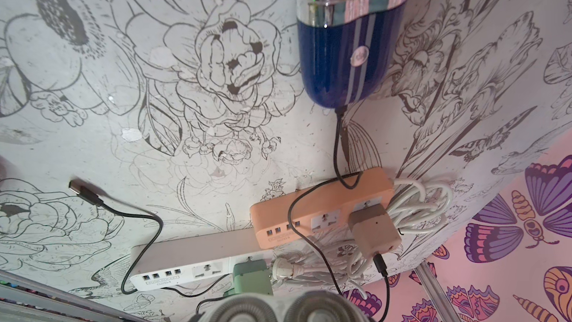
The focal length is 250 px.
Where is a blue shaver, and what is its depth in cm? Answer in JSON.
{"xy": [350, 8], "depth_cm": 11.3}
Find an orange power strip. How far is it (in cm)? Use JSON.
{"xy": [323, 209], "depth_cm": 26.0}
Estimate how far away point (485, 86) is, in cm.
23.1
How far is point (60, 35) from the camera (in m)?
0.118
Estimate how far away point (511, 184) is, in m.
0.484
